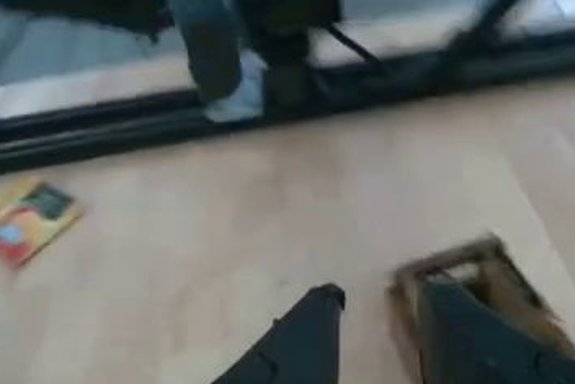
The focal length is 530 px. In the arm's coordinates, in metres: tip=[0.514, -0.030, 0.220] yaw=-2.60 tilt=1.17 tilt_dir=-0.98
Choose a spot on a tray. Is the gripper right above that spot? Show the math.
Tray: pixel (474, 273)
Where the gripper would land: below the picture
Error right in the picture ~ 0.055 m
Error up in the picture ~ 0.122 m
Picture right, in the arm's axes = (cos(yaw), sin(yaw)) = (cos(-2.60), sin(-2.60)) = (-0.857, -0.516)
Picture up, in the arm's axes = (-sin(yaw), cos(yaw)) = (0.516, -0.857)
Move = error right * picture right + error up * picture up = 0.055 * (-0.857, -0.516) + 0.122 * (0.516, -0.857) = (0.016, -0.133) m
New position = tip + move = (0.514, -0.030) + (0.016, -0.133) = (0.530, -0.163) m
Length of the move = sqrt(0.016**2 + (-0.133)**2) = 0.134 m
Lined up (within 0.02 m)? 0.134 >= 0.02, so no
